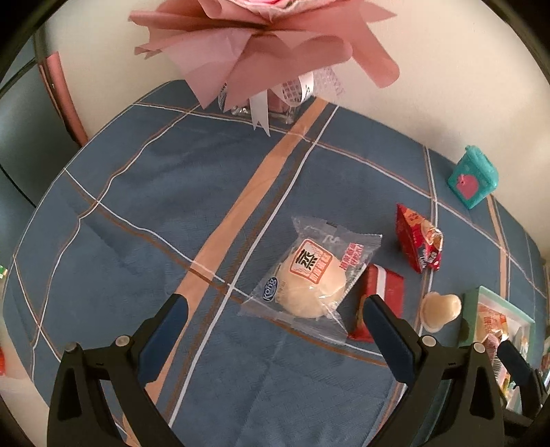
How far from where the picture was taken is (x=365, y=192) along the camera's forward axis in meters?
0.237

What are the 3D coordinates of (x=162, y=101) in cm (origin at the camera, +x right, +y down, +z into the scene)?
(-23.9, -29.0, 33.7)

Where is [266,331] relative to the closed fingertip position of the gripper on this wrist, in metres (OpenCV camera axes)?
(-0.006, 0.046, 0.035)

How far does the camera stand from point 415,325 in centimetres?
17.0

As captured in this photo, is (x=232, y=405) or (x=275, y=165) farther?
(x=275, y=165)

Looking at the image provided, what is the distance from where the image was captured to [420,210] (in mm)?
231

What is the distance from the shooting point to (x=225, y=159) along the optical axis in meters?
0.250

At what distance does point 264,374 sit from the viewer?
0.148m

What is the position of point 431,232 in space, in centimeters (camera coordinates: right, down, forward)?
(15.4, -0.4, 16.5)

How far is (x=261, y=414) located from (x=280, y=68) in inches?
12.17

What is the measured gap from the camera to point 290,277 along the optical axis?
0.474ft

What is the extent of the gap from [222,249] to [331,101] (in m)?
0.353

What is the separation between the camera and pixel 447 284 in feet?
0.620

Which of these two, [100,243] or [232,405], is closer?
[232,405]

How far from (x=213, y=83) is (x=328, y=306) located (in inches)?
9.52

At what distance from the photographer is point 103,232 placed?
193 millimetres

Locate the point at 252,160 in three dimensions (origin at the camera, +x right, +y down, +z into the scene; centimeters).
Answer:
(-2.6, -9.6, 25.1)

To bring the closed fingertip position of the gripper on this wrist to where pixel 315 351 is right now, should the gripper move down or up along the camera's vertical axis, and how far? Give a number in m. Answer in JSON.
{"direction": "down", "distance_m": 0.064}

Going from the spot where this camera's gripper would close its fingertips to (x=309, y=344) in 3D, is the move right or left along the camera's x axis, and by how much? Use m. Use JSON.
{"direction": "right", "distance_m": 0.030}

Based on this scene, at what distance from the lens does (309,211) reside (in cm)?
22.2

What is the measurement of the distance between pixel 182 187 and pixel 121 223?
0.285 ft

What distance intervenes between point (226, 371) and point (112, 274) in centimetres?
15.1

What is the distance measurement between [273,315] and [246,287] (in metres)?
0.034

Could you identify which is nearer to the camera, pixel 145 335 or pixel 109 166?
pixel 145 335

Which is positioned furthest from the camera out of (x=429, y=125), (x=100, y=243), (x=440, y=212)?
(x=429, y=125)

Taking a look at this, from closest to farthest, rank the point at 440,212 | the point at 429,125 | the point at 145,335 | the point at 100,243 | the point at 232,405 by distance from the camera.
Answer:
the point at 145,335 → the point at 232,405 → the point at 100,243 → the point at 440,212 → the point at 429,125

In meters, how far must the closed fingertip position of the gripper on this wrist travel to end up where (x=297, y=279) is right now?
0.022
